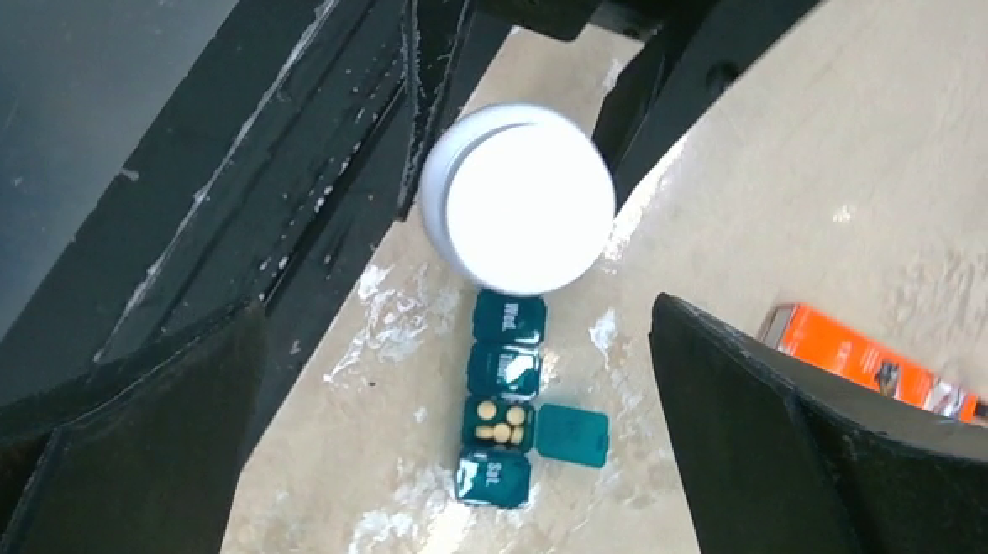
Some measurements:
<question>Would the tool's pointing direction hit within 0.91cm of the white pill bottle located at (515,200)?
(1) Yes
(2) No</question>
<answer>2</answer>
